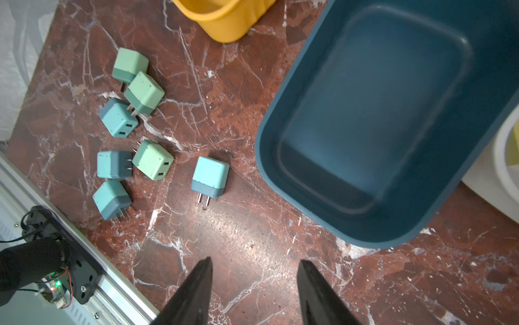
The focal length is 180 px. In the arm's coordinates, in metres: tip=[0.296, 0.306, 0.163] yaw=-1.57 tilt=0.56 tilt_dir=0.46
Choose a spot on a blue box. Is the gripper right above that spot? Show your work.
Blue box: at (373, 239)
Spot straight below the gripper: (285, 208)
Gap right in the image ~ 0.085 m
Gap up in the image ~ -0.009 m
Image right, in the arm's axes = (cos(yaw), sin(yaw)) = (cos(-1.57), sin(-1.57)) = (0.001, -1.000)
Image up, in the arm's axes = (-sin(yaw), cos(yaw)) = (1.000, 0.001)
Move = gap right * image right + gap up * image up = 0.085 * (0.001, -1.000) + (-0.009) * (1.000, 0.001) = (-0.009, -0.085) m
New position = tip + move = (0.296, 0.306) + (-0.009, -0.085) = (0.287, 0.221) m
Length of the move = sqrt((-0.009)**2 + (-0.085)**2) = 0.085 m
Lined up (within 0.02 m)? 0.085 >= 0.02, so no
